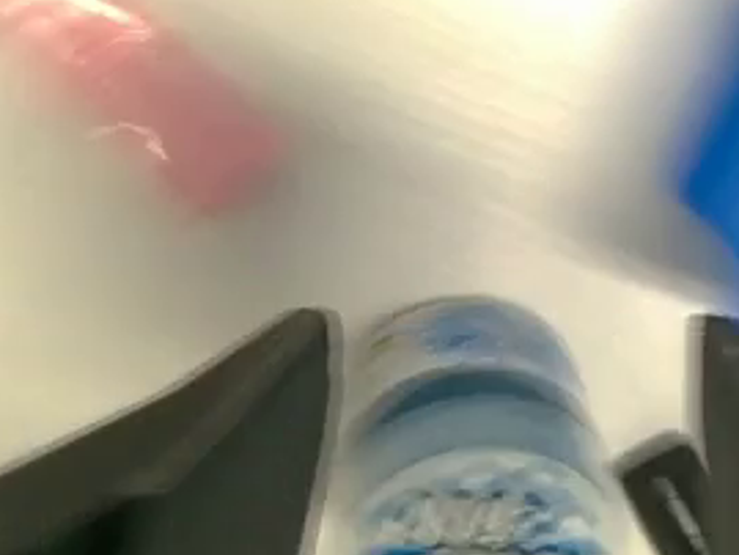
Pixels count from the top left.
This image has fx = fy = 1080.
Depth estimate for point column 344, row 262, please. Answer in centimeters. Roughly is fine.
29
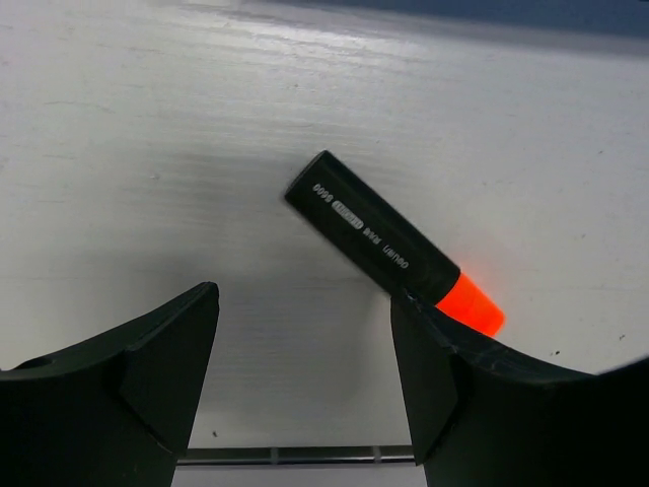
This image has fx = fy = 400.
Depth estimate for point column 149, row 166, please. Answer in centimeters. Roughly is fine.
14
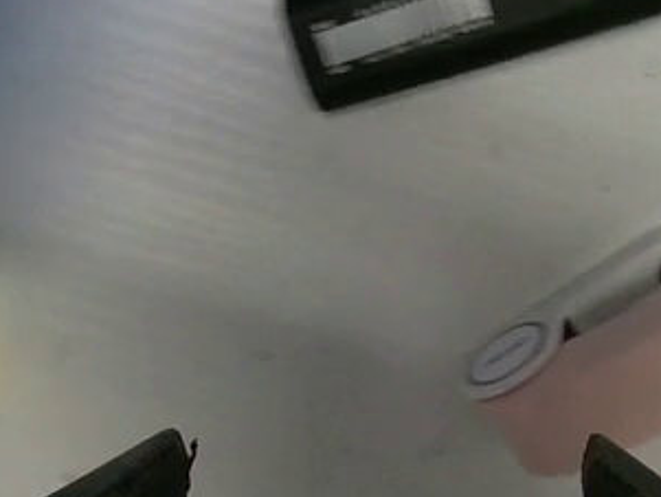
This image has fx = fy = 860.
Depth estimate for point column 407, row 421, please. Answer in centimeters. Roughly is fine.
21
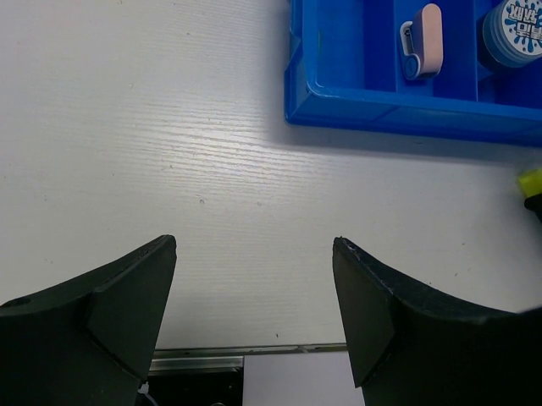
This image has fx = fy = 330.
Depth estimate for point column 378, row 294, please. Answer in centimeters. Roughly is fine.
9
